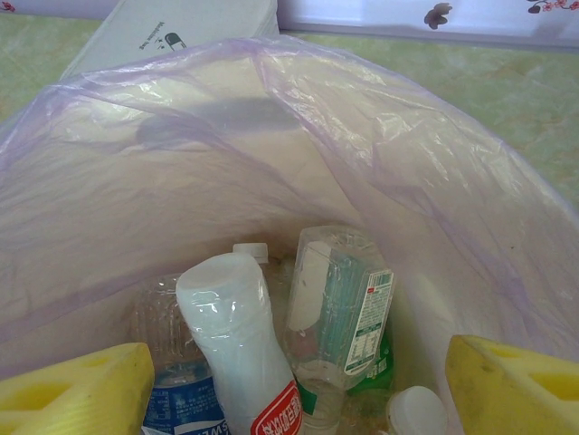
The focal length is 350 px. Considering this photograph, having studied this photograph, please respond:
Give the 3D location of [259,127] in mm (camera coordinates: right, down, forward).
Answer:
(-17, -48, 185)

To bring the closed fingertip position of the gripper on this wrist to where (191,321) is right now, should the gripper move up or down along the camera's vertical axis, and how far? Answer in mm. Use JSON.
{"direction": "down", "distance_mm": 20}

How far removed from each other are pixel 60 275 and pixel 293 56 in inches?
6.79

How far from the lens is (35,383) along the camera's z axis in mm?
71

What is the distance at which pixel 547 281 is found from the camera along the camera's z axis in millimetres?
121

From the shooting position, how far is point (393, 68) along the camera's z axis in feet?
1.66

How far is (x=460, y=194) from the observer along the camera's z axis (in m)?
0.13

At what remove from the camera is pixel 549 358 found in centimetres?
7.4

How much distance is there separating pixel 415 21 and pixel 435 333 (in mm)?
488

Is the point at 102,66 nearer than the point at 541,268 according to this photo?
No

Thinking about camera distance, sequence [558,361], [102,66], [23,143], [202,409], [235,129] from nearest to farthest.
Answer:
[558,361] < [23,143] < [235,129] < [202,409] < [102,66]

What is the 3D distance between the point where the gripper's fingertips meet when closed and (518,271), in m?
0.09

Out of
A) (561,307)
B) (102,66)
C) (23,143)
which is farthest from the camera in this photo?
(102,66)

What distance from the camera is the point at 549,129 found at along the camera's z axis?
446 mm

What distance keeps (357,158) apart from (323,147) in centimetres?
2.0

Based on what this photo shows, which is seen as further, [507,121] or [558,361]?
[507,121]

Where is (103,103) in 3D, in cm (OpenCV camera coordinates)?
(-8.2, -5.0, 15.2)

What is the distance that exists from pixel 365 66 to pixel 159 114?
98mm

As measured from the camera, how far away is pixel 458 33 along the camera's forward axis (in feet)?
1.70

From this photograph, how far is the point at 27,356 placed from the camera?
0.613ft

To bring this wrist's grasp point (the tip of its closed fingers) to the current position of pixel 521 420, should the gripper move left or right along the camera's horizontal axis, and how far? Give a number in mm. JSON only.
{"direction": "right", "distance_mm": 40}

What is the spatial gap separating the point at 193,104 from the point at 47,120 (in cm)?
6.1

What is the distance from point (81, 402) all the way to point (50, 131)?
12.8 cm

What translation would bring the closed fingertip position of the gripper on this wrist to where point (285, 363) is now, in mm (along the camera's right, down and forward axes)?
(-6, 52, 122)

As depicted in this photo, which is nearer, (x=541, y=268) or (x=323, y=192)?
(x=541, y=268)

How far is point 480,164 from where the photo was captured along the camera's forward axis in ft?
0.41

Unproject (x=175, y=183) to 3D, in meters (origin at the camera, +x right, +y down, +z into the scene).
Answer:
(-0.074, -0.022, 0.224)
